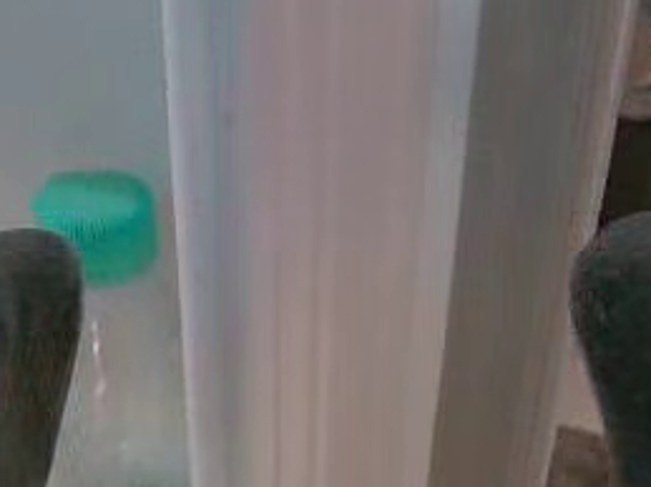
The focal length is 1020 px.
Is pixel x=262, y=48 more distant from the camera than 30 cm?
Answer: no
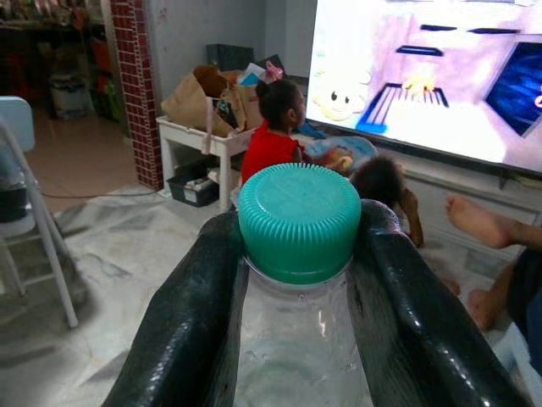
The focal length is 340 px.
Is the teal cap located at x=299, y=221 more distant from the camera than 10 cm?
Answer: no
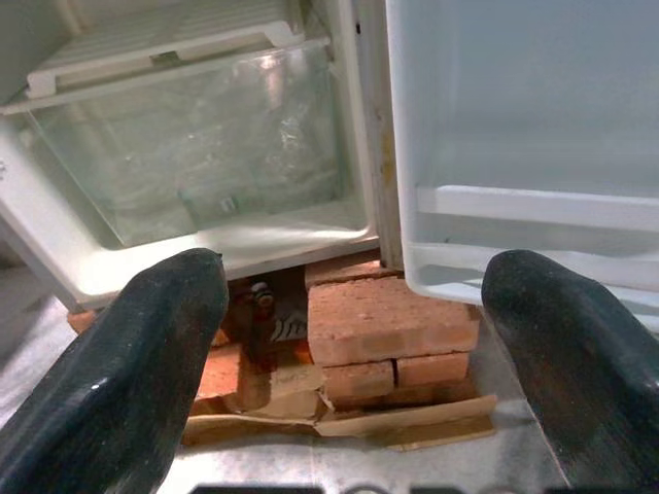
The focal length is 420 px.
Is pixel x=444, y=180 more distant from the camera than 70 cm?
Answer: no
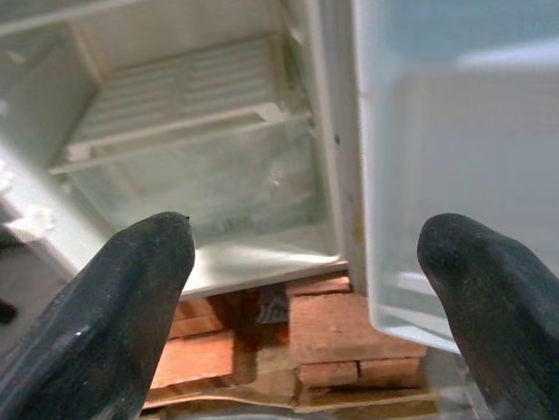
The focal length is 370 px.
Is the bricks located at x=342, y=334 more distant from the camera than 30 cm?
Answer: yes
